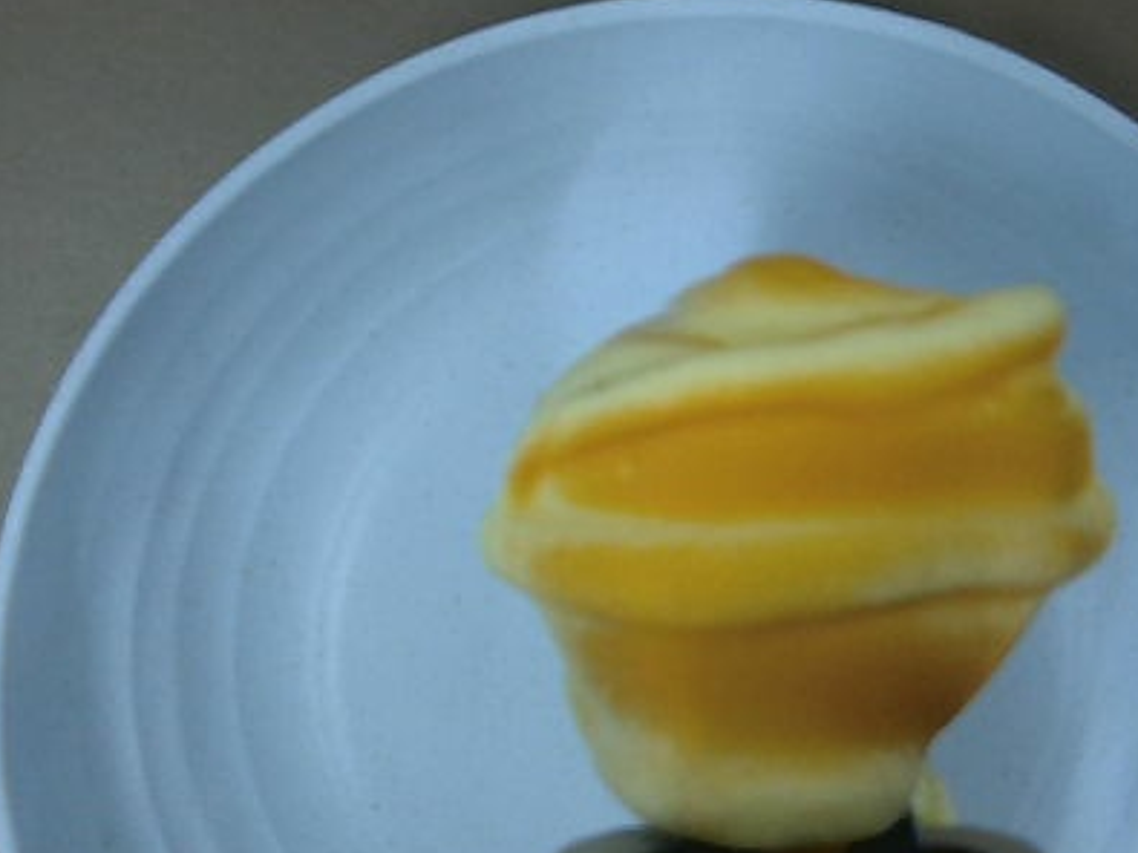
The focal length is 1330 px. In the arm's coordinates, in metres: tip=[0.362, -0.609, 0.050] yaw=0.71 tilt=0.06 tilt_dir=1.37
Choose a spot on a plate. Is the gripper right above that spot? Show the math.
Plate: pixel (275, 707)
Going straight down, the gripper lands at: (737, 645)
Error right in the picture ≈ -0.071 m
Error up in the picture ≈ -0.006 m
Picture right, in the arm's axes = (cos(yaw), sin(yaw)) = (cos(0.71), sin(0.71)) = (0.758, 0.652)
Picture up, in the arm's axes = (-sin(yaw), cos(yaw)) = (-0.652, 0.758)
Move = error right * picture right + error up * picture up = -0.071 * (0.758, 0.652) + (-0.006) * (-0.652, 0.758) = (-0.050, -0.051) m
Goal = tip + move = (0.362, -0.609) + (-0.050, -0.051) = (0.312, -0.660) m
Length of the move = sqrt((-0.050)^2 + (-0.051)^2) = 0.071 m
Lined up (within 0.02 m)? 0.071 >= 0.02, so no
